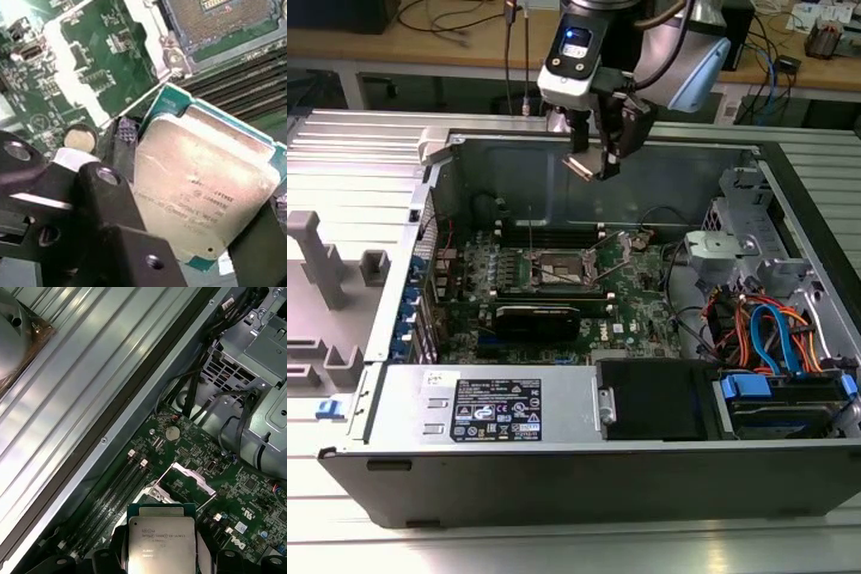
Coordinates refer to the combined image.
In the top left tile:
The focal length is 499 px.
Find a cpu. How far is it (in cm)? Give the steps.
Location: (203, 176)
Edge pixels: (137, 145), (253, 215)
Apparent size = sqrt((253 - 137)^2 + (215 - 145)^2) = 135 px
Actual size ≈ 4.2 cm
Distance = focal length * actual size / apparent size = 499 * 4.2 / 135 = 15.5 cm
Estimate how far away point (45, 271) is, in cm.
11.2
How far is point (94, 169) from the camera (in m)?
0.12
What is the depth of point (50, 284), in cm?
11.2
